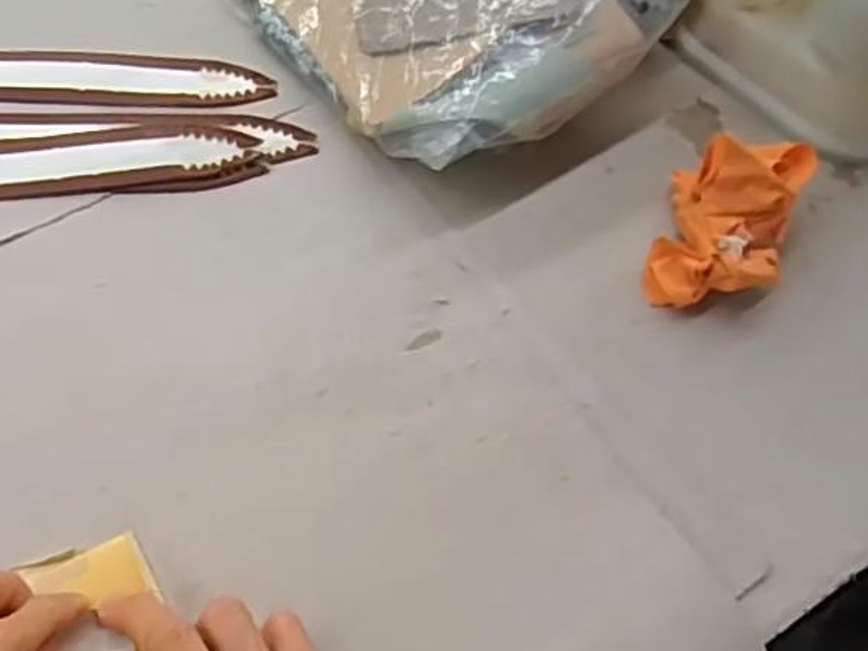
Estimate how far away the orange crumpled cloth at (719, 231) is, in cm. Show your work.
Opposite edges: (730, 134), (673, 309)
Real span ≈ 9.5 cm
Apparent span = √((730 − 673)² + (309 − 134)²) = 184 px
Focal length ≈ 860 px
Depth = focal length × real span / apparent span = 860 × 9.5 / 184 = 44.4 cm
